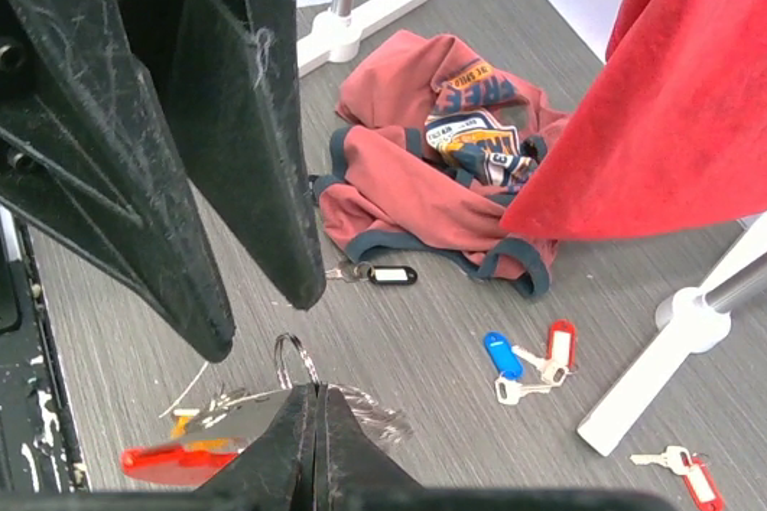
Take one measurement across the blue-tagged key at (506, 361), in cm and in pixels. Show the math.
True size ≈ 4.7 cm
Opposite edges: (489, 332), (516, 378)
Apparent size = √((516 - 489)² + (378 - 332)²) = 53 px
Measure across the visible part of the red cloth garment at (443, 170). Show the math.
True size ≈ 19.5 cm
Opposite edges: (428, 248), (468, 46)
Apparent size = √((468 - 428)² + (248 - 46)²) = 206 px
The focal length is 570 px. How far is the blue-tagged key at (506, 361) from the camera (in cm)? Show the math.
Depth = focal length × true size / apparent size = 570 × 4.7 / 53 = 50.5 cm
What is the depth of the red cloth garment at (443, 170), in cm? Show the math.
Depth = focal length × true size / apparent size = 570 × 19.5 / 206 = 54.0 cm
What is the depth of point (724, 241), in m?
0.59
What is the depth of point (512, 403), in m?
0.48
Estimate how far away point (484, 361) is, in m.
0.50
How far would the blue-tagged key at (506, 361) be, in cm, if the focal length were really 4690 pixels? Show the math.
Depth = focal length × true size / apparent size = 4690 × 4.7 / 53 = 415.9 cm
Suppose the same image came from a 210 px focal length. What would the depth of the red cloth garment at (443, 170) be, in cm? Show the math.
Depth = focal length × true size / apparent size = 210 × 19.5 / 206 = 19.9 cm
